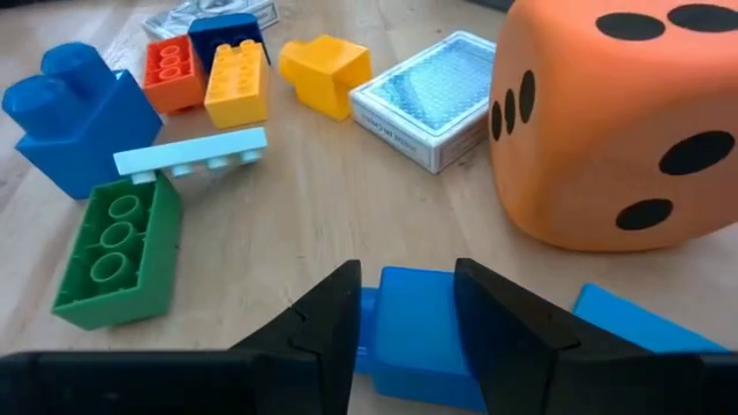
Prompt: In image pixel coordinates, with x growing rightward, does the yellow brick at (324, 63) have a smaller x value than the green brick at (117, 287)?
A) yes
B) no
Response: B) no

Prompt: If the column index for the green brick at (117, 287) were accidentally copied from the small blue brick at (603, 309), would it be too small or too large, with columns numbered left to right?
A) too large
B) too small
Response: A) too large

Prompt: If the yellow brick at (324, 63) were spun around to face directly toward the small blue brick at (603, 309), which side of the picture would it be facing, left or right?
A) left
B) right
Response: B) right

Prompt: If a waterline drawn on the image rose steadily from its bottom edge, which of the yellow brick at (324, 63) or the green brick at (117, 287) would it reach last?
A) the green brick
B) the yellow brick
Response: B) the yellow brick

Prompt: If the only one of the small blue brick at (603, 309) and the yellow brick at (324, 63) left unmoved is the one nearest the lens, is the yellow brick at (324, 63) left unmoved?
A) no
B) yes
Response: A) no

